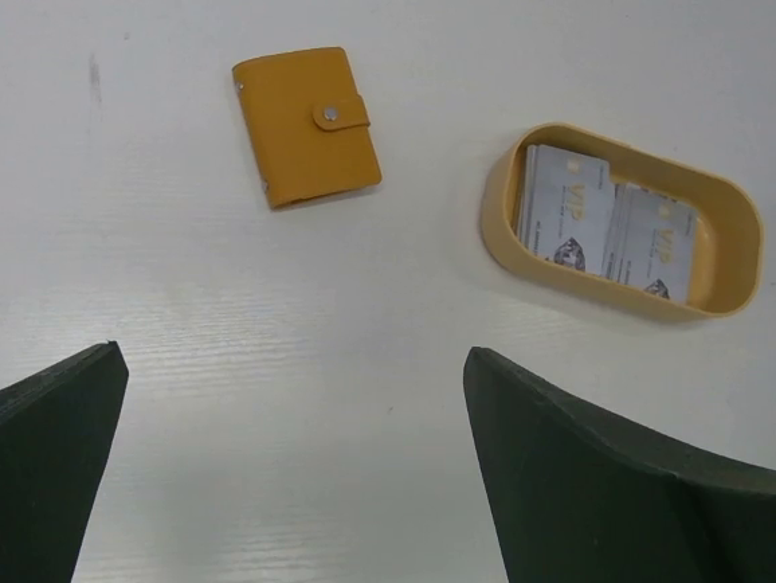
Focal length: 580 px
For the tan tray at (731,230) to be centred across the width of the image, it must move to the left.
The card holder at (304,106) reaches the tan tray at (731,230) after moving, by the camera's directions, 30.8 cm right, 8.0 cm down and 2.4 cm forward.
